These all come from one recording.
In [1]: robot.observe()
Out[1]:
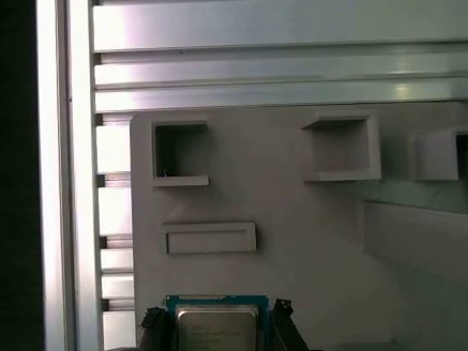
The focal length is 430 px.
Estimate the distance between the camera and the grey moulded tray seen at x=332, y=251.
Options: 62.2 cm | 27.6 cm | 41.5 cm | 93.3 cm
27.6 cm

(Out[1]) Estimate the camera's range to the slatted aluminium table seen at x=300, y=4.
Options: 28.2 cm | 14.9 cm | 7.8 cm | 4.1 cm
28.2 cm

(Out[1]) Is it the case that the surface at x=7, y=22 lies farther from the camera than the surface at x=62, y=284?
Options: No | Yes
Yes

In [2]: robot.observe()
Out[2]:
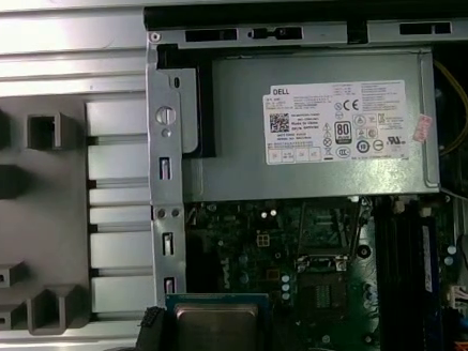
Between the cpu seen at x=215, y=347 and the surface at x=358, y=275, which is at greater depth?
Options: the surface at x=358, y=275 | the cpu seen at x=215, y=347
the surface at x=358, y=275

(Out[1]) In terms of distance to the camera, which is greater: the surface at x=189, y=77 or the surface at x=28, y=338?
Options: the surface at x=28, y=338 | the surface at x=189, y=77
the surface at x=28, y=338

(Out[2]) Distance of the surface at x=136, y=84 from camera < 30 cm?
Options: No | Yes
No

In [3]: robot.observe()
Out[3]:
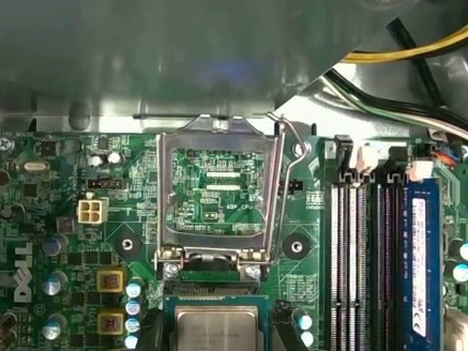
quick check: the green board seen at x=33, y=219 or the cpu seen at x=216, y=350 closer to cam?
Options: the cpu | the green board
the cpu

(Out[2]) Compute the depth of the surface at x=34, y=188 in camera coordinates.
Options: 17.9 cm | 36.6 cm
36.6 cm

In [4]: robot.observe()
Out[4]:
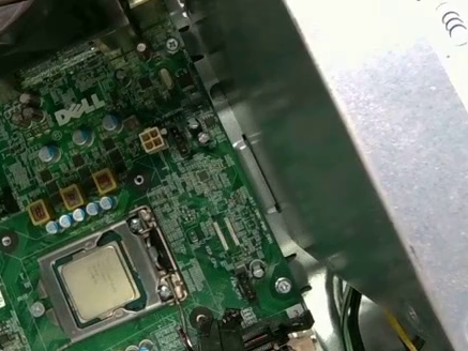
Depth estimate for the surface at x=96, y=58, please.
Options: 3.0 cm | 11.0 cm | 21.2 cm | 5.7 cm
21.2 cm

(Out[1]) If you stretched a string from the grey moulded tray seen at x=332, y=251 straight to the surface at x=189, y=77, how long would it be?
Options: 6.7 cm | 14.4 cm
14.4 cm

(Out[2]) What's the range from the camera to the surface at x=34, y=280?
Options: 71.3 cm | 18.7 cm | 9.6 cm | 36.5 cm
36.5 cm

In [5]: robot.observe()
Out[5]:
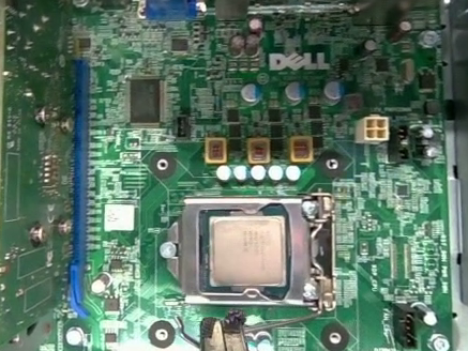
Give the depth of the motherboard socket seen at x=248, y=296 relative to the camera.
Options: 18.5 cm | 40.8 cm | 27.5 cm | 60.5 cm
18.5 cm

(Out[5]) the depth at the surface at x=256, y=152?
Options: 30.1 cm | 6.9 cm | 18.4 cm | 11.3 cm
18.4 cm

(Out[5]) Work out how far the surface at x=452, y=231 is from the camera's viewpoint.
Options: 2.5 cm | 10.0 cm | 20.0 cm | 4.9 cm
20.0 cm

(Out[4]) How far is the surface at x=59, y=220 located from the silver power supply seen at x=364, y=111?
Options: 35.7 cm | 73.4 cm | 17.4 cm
17.4 cm

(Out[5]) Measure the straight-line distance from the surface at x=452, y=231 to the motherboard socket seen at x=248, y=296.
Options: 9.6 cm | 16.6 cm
9.6 cm

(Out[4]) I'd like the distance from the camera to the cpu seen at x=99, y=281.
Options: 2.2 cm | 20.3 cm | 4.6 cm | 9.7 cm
20.3 cm

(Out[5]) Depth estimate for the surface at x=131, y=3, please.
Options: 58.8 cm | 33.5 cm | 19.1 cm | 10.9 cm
19.1 cm

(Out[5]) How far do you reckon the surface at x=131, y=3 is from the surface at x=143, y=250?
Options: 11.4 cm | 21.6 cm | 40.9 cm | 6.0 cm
11.4 cm

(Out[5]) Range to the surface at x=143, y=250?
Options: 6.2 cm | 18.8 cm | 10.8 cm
18.8 cm

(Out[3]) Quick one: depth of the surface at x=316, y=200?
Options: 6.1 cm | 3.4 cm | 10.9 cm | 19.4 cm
19.4 cm

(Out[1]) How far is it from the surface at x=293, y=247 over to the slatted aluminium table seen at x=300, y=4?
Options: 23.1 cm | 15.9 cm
15.9 cm

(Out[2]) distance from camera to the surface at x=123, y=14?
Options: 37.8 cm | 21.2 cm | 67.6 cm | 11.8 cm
37.8 cm

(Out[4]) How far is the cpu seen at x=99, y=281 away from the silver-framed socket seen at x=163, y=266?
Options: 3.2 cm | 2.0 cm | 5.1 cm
3.2 cm

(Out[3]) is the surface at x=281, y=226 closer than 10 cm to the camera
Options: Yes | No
No

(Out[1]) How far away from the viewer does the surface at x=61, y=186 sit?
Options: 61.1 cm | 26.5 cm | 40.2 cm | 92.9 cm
26.5 cm

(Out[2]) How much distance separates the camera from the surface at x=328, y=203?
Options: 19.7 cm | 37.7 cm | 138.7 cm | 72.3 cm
37.7 cm

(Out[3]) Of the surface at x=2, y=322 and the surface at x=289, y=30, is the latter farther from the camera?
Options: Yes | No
No

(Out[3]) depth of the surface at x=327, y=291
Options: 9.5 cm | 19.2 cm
19.2 cm

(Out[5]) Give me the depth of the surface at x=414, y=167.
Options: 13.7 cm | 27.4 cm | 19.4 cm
19.4 cm

